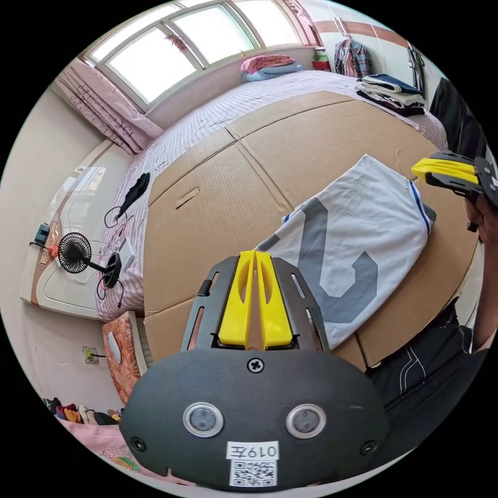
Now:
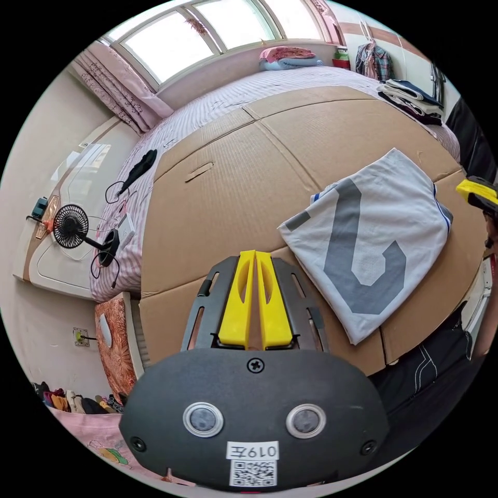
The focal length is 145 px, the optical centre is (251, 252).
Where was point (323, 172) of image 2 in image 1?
[296, 190]
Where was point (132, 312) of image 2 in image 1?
[138, 330]
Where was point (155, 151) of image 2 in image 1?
[148, 174]
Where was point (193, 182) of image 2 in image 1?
[183, 208]
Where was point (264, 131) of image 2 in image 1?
[244, 152]
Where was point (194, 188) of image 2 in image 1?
[183, 213]
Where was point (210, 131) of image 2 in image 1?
[196, 154]
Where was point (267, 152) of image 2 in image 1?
[246, 175]
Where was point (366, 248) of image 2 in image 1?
[334, 262]
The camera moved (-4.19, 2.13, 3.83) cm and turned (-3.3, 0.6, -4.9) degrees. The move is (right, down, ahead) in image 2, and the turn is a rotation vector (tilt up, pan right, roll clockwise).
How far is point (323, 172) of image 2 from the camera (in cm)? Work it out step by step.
Match in image 1: (296, 190)
Lens distortion: too large to triangulate
Depth ~ 25.9 cm
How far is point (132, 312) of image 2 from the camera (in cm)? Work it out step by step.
Match in image 1: (138, 330)
Lens distortion: too large to triangulate
Depth ~ 46.6 cm
